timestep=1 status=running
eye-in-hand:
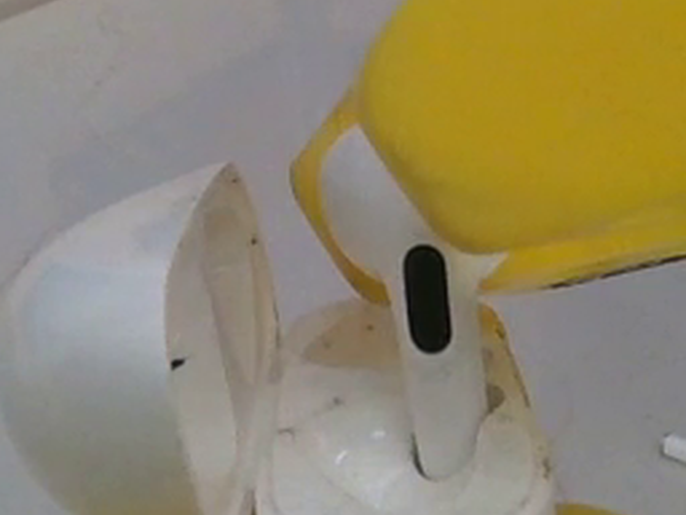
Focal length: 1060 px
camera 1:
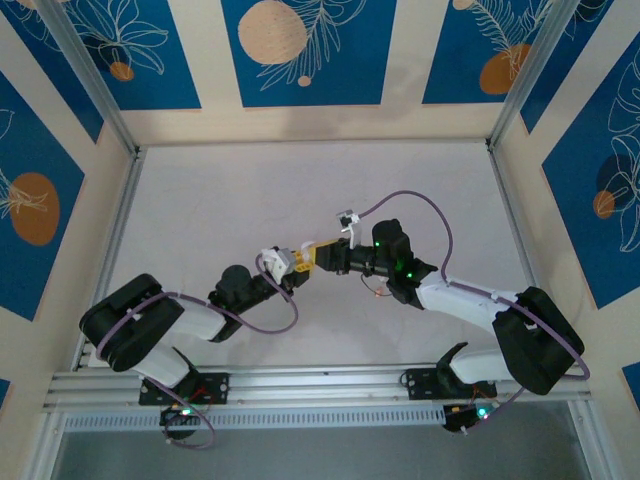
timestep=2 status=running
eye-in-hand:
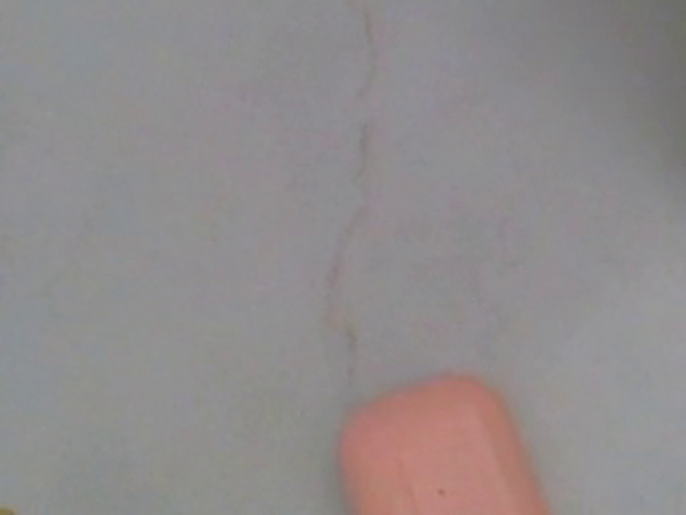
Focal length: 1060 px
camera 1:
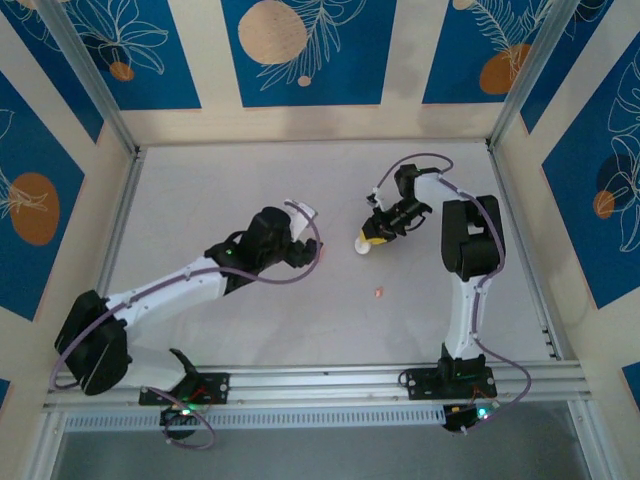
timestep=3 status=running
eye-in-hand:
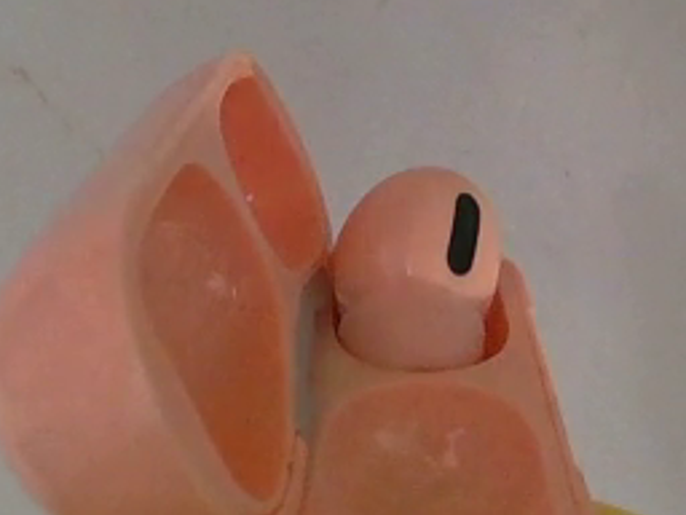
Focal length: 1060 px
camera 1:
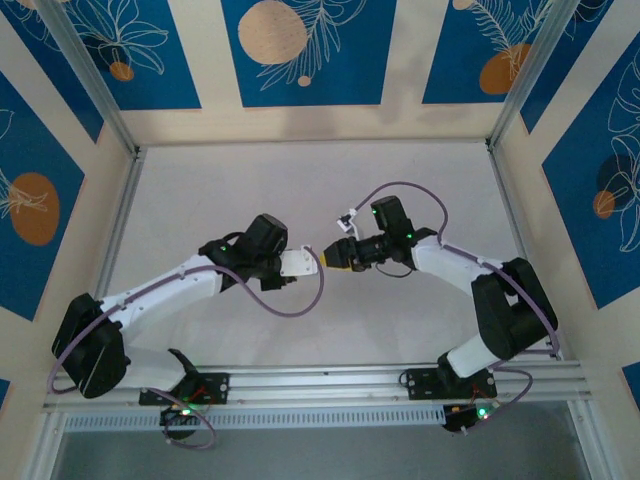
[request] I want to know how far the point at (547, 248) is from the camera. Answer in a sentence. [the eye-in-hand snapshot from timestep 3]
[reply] The range from the camera to the point at (547, 248) is 0.210 m.
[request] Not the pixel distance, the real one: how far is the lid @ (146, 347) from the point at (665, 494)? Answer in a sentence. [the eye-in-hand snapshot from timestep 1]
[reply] The 3D distance between the lid @ (146, 347) and the point at (665, 494) comes to 0.256 m.
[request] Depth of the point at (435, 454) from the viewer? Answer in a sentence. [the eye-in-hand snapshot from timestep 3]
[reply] The distance from the camera to the point at (435, 454) is 0.077 m.
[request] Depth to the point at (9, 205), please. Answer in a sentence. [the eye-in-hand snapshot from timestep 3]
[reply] The depth of the point at (9, 205) is 0.265 m.
